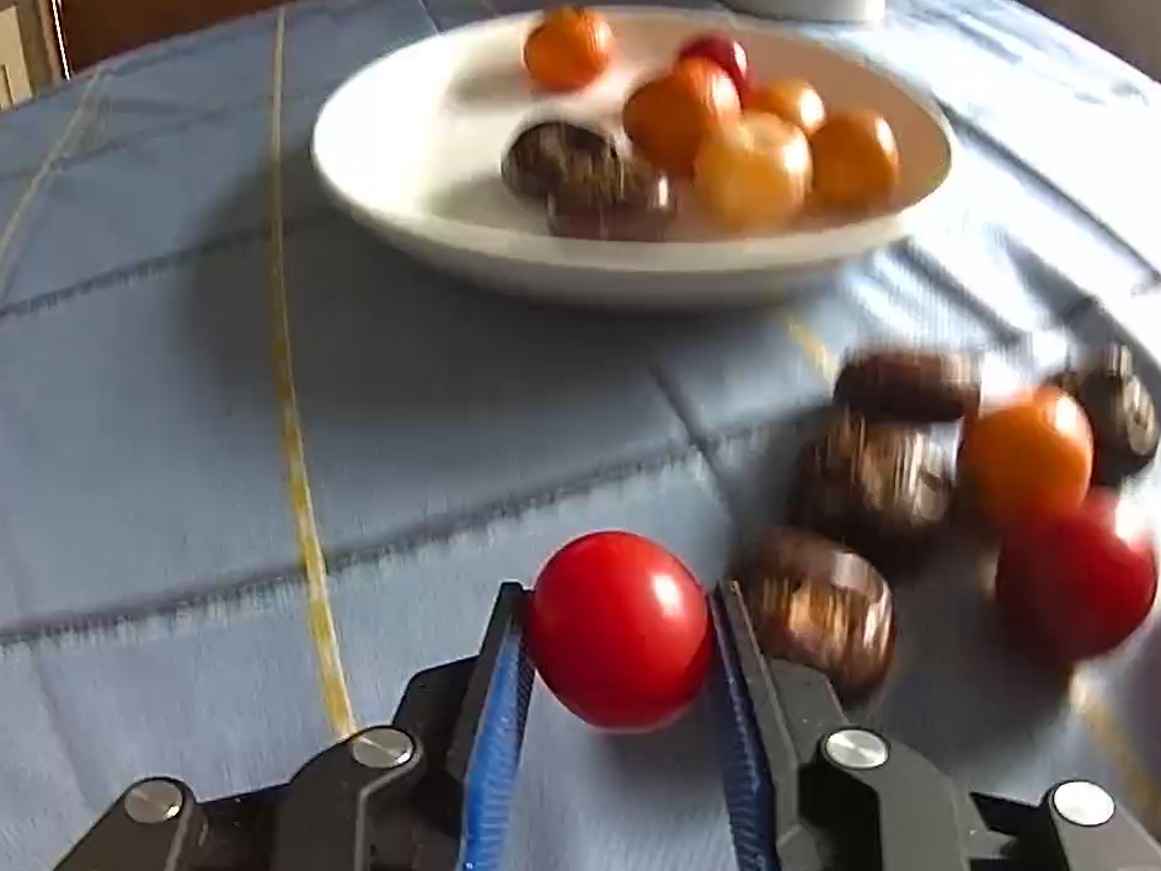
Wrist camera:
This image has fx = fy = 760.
How much is the width of the small red tomato @ column 622, row 635?
It's about 27 mm across.
Range to the dark brown fruit @ column 820, row 602?
The camera is 148 mm from the dark brown fruit @ column 820, row 602.
How far away from the viewer does the separate orange @ column 1026, row 452 sit?
The separate orange @ column 1026, row 452 sits about 166 mm away.
